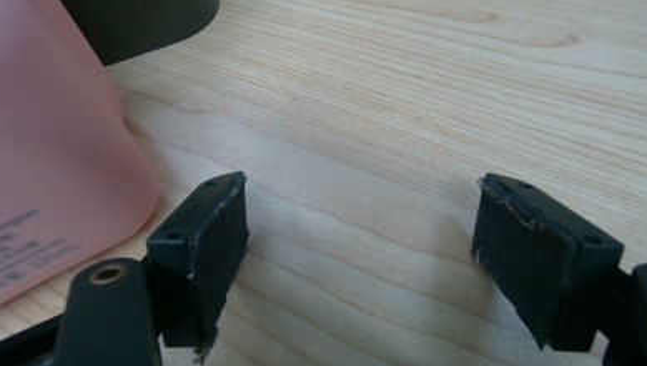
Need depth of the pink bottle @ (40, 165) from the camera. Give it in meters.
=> 0.069
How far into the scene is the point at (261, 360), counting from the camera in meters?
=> 0.090
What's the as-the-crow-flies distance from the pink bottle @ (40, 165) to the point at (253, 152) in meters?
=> 0.061
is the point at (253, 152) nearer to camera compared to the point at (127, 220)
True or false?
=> false
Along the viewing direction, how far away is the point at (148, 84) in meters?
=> 0.136
